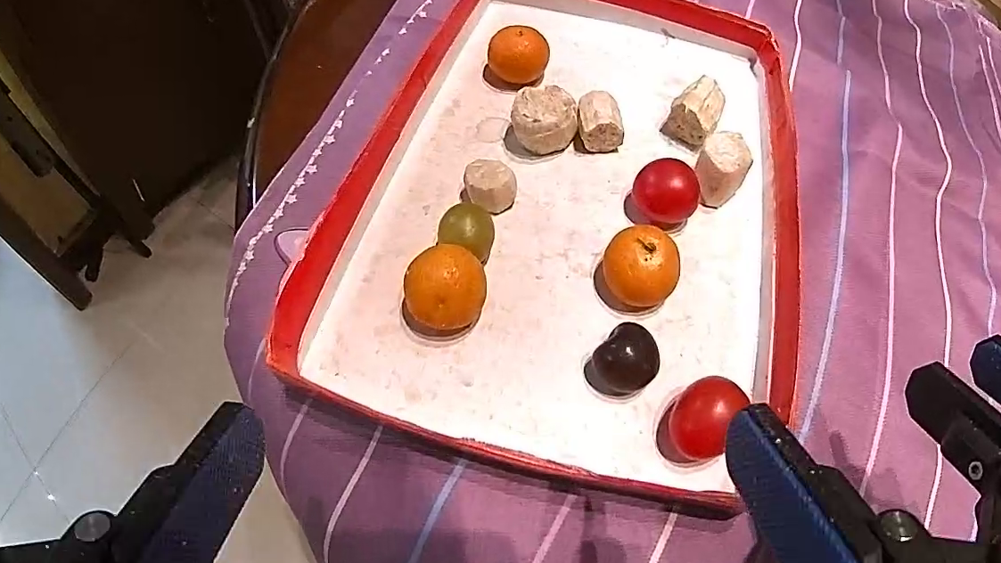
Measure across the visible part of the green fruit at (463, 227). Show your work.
Actual span ≈ 2.5 cm
Edges: (442, 217), (493, 242)
Span in the image = √((493 − 442)² + (242 − 217)²) = 57 px
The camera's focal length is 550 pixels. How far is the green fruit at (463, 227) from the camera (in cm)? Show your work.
Depth = focal length × actual span / span in the image = 550 × 2.5 / 57 = 24.1 cm
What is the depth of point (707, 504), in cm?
18.1
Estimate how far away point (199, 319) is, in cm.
107.1
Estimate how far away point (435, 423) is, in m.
0.213
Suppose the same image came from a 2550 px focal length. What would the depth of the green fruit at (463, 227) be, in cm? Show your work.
Depth = focal length × actual span / span in the image = 2550 × 2.5 / 57 = 111.8 cm
